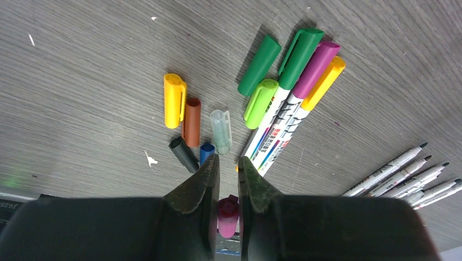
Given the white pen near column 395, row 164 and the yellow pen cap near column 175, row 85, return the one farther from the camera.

the white pen

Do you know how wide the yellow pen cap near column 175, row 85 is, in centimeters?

approx. 1.4 centimeters

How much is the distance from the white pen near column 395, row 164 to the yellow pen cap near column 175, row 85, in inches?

approx. 9.8 inches

